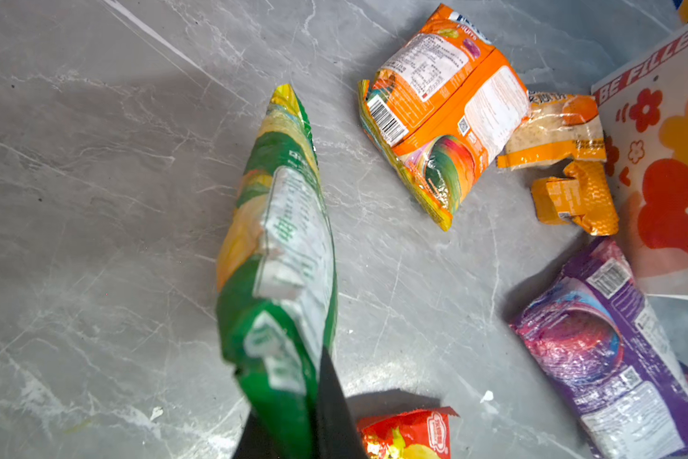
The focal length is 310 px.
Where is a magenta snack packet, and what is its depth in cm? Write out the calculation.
Position in the image: (651, 410)
Edge pixels: (569, 405), (665, 334)
Span in pixels = √((665 − 569)² + (405 − 334)²) = 119 px
Actual span ≈ 9.7 cm
Depth = focal length × actual span / span in pixels = 310 × 9.7 / 119 = 25.3 cm
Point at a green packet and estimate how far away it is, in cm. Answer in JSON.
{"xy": [262, 344], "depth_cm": 6.3}
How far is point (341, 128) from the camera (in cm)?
26.6
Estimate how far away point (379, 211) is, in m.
0.26
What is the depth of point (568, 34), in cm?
36.2
